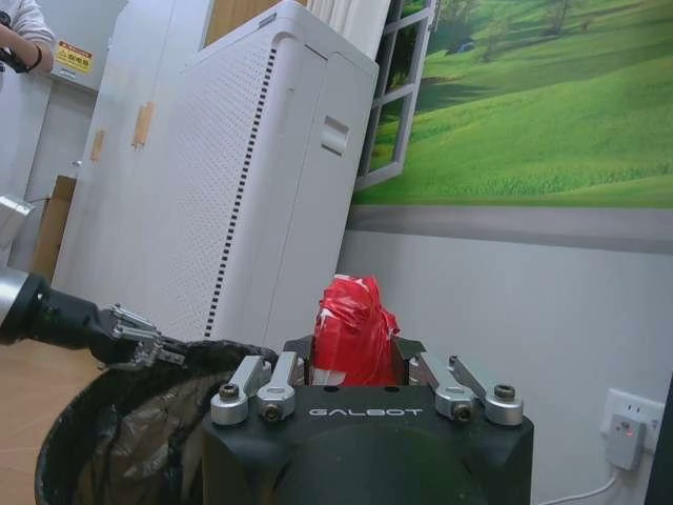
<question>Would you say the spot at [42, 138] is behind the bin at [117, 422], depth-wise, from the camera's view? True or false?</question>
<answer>True</answer>
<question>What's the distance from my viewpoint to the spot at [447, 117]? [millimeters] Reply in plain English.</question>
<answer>Around 1122 mm.</answer>
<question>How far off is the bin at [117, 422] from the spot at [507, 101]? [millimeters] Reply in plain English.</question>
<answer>That's roughly 1033 mm.</answer>
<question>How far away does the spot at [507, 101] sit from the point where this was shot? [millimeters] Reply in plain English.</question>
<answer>Close to 997 mm.</answer>
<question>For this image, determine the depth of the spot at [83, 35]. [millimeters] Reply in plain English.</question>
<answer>I'd say 2703 mm.</answer>
